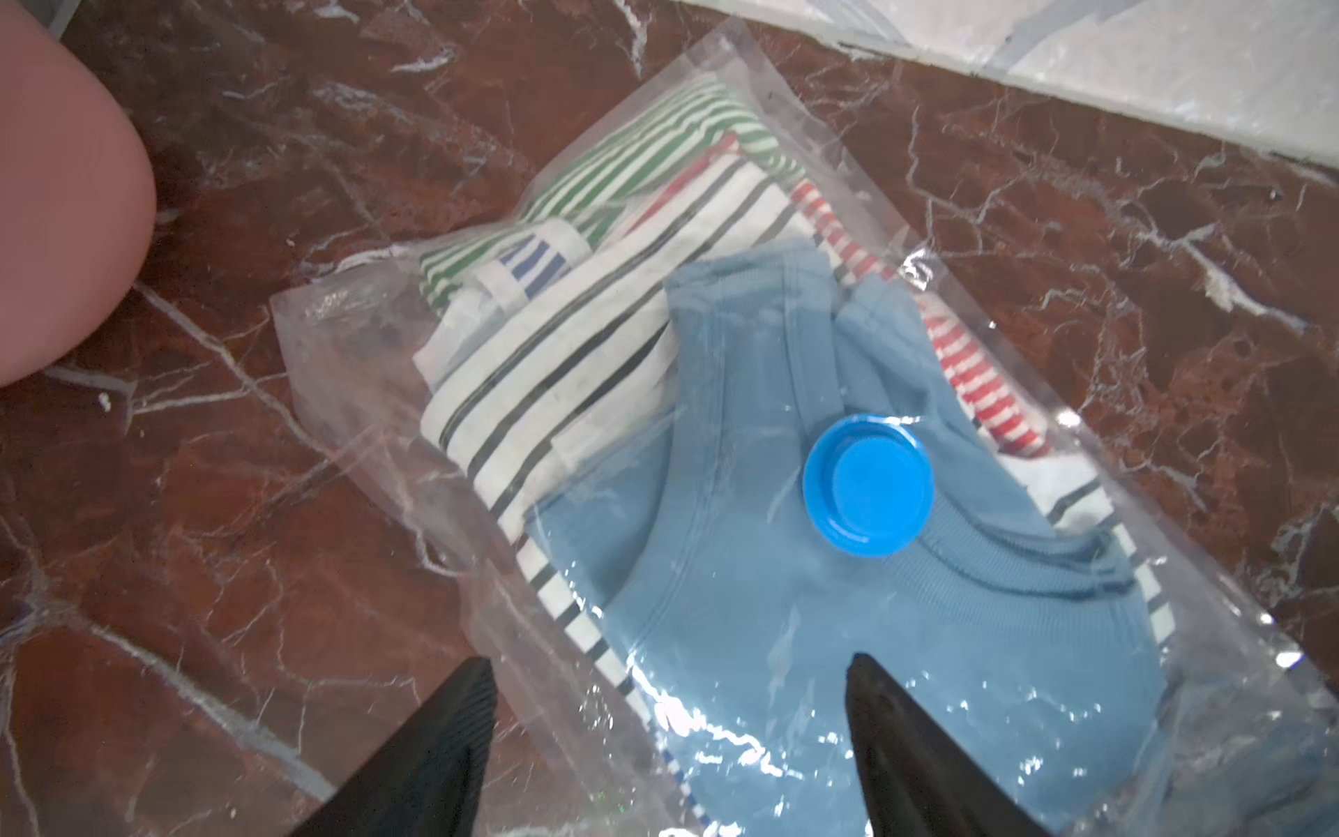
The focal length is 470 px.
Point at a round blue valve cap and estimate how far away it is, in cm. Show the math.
Location: (867, 466)
Endpoints: (821, 533), (916, 439)
Size in the image = sqrt((916 - 821)**2 + (533 - 439)**2) = 134 px
Real size ~ 5.1 cm
Depth = focal length * real size / size in the image = 470 * 5.1 / 134 = 17.9 cm
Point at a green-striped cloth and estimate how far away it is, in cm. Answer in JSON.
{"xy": [699, 111], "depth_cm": 24.9}
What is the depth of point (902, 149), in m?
0.279
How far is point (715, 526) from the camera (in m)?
0.188
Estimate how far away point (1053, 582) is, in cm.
19.3
